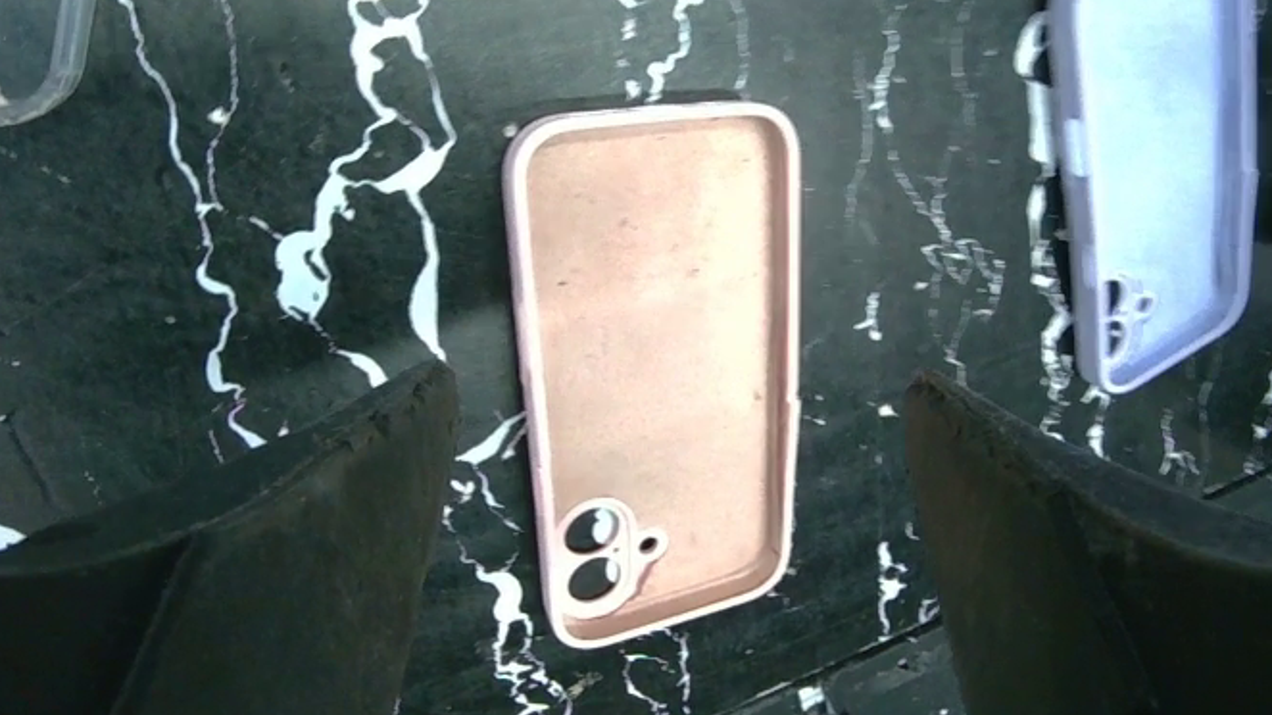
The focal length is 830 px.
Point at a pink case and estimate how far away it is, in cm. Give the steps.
Location: (660, 352)
Edges: (521, 385), (799, 361)
Apparent size = sqrt((799 - 521)**2 + (385 - 361)**2) = 279 px
True size ~ 7.9 cm
Depth = focal length * true size / apparent size = 830 * 7.9 / 279 = 23.5 cm
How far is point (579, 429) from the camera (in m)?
0.23
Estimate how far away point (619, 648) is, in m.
0.26
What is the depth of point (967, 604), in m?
0.11
